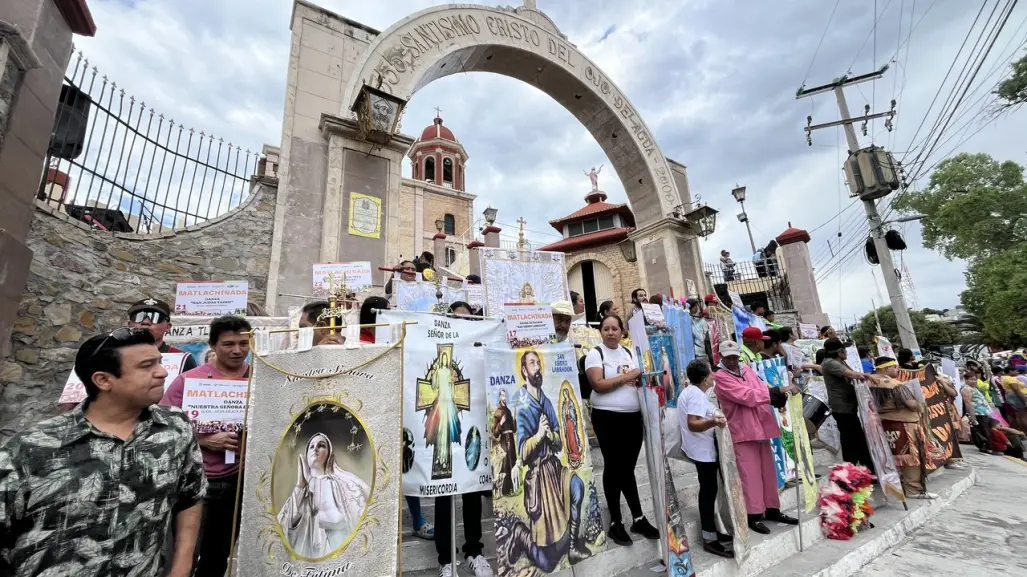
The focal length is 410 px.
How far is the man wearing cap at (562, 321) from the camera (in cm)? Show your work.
Opposite edges: (561, 300), (566, 340)
Actual size ≈ 37.9 cm
Size in pixels = √((566 - 561)² + (340 - 300)²) = 40 px
Distance from the camera = focal length × actual size / size in pixels = 410 × 37.9 / 40 = 388.5 cm
